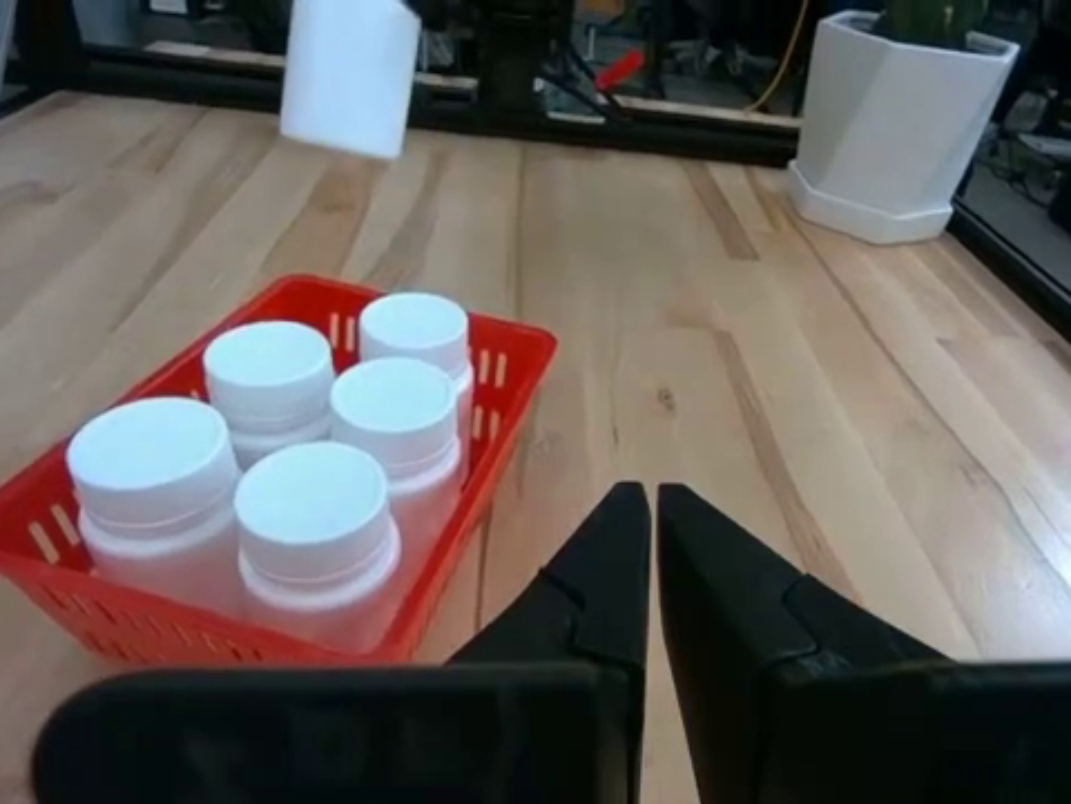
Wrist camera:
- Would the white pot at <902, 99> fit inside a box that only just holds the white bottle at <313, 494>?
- no
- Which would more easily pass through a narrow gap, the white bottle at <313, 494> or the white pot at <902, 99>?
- the white bottle
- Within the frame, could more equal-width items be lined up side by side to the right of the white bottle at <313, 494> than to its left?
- yes
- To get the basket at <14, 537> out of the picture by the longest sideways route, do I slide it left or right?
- right
